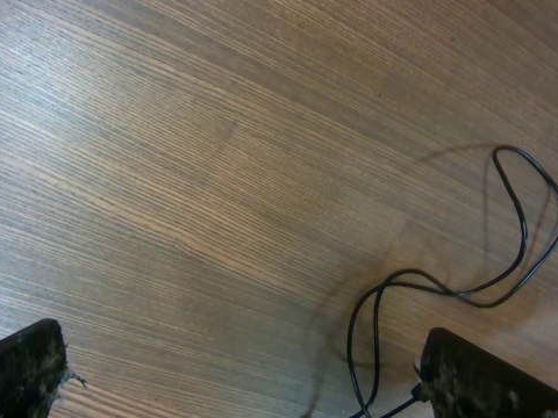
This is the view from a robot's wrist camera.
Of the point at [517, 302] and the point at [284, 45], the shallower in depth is the point at [284, 45].
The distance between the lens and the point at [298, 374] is 317 mm.
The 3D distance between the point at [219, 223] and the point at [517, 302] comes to 296 mm.
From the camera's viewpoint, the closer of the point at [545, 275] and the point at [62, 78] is the point at [62, 78].
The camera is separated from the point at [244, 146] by 276 mm.
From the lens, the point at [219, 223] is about 279 mm away.
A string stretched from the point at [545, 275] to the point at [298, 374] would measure 256 mm.
